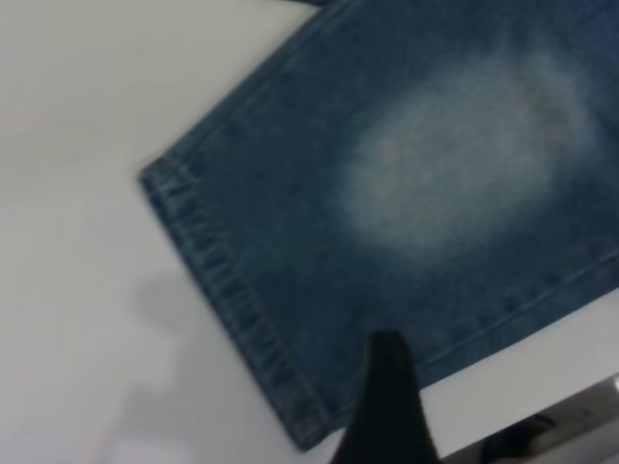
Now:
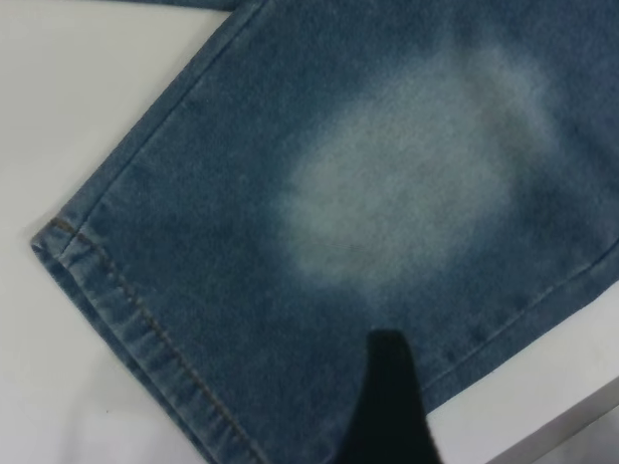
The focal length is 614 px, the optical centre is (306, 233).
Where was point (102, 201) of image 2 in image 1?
[200, 148]
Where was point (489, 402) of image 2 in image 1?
[516, 369]
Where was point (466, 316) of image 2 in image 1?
[501, 287]
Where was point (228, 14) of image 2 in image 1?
[318, 8]
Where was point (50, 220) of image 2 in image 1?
[156, 158]
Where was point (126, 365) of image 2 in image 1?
[200, 289]
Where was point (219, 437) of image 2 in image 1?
[272, 364]
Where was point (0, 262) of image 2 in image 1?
[110, 190]
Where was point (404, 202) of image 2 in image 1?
[454, 179]
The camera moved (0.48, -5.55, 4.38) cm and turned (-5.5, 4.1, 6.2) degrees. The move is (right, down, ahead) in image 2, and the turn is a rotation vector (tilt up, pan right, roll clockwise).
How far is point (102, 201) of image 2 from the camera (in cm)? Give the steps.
Same point in image 1: (200, 148)
Lens distortion: small
Corrected for the turn = (200, 148) rotated by (5.5, -4.1, -6.2) degrees = (140, 100)
Shift in y = 100 - 201 = -101 px
Pixels from centre = 100 - 233 = -133 px
Depth = (focal length * move down - pixels from centre * move ahead) / shift = (614 * (-5.55) - (-133) * 4.38) / (-101) = (-3407.7 - (-582.54)) / (-101) = -2825.16 / (-101) = 28.0 cm
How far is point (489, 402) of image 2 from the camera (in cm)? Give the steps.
Same point in image 1: (516, 369)
Lens distortion: small
Corrected for the turn = (516, 369) rotated by (5.5, -4.1, -6.2) degrees = (475, 286)
Shift in y = 286 - 402 = -116 px
Pixels from centre = 286 - 233 = 53 px
Depth = (focal length * move down - pixels from centre * move ahead) / shift = (614 * (-5.55) - 53 * 4.38) / (-116) = (-3407.7 - 232.14) / (-116) = -3639.84 / (-116) = 31.4 cm
